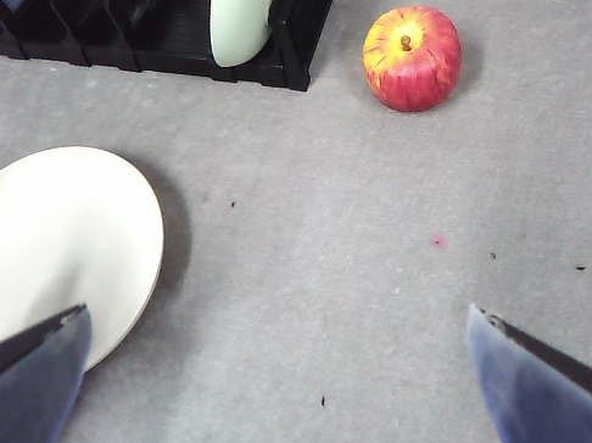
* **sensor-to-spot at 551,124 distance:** 40.0 centimeters
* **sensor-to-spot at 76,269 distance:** 43.5 centimeters
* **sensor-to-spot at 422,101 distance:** 40.0 centimeters
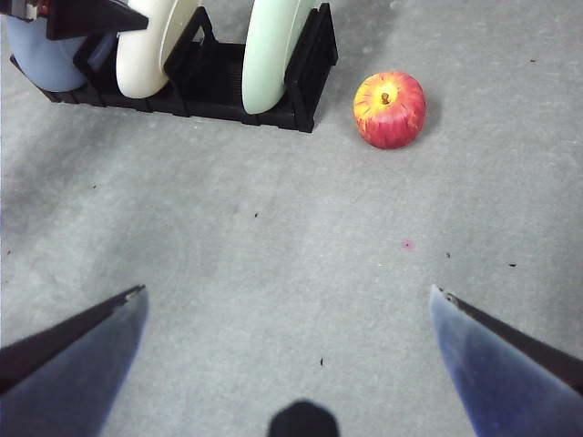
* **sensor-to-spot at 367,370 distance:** 34.4 centimeters
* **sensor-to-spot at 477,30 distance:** 48.6 centimeters
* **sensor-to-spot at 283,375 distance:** 35.6 centimeters
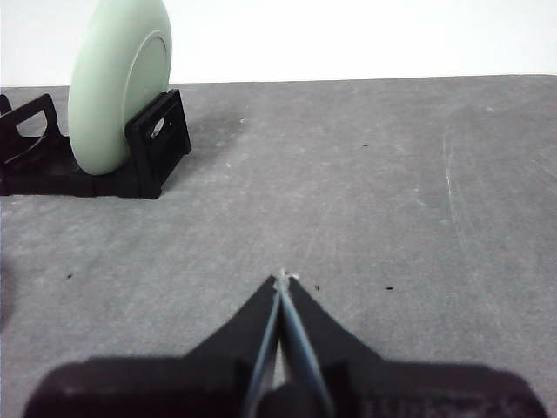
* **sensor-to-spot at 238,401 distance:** 6.1 centimeters
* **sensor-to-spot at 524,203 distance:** 36.2 centimeters
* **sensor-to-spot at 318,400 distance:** 7.7 centimeters
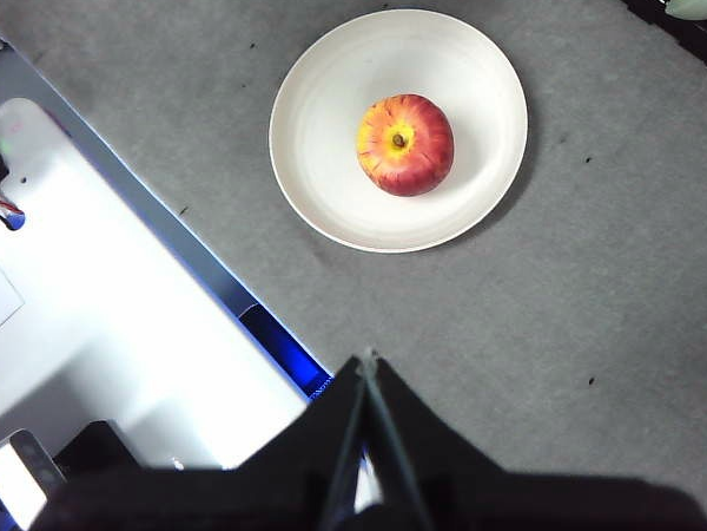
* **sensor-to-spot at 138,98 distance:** 48.3 centimeters
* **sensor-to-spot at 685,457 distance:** 35.2 centimeters
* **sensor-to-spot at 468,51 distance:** 41.9 centimeters
